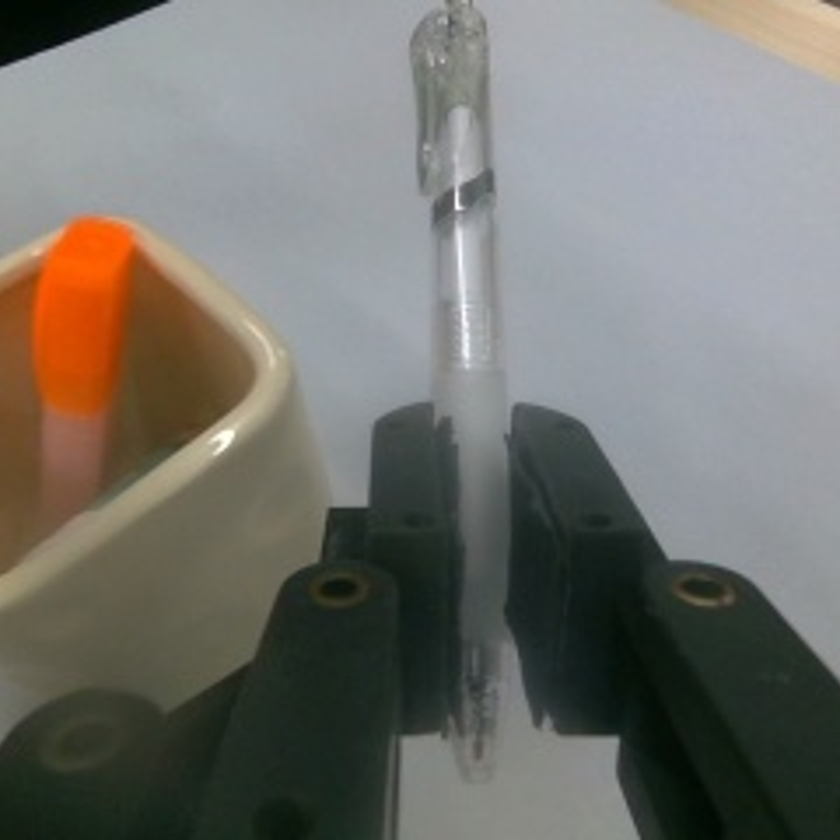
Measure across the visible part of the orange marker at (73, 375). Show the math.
True span ≈ 1.8 cm
Endpoints: (33, 370), (116, 381)
Span in pixels = √((116 − 33)² + (381 − 370)²) = 84 px
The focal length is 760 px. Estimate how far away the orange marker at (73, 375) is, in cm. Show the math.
Depth = focal length × true span / span in pixels = 760 × 1.8 / 84 = 16.3 cm
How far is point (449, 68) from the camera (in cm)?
12.8
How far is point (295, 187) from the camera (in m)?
0.352
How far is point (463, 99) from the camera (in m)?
0.122
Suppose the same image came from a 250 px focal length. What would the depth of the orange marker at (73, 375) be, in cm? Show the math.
Depth = focal length × true span / span in pixels = 250 × 1.8 / 84 = 5.4 cm
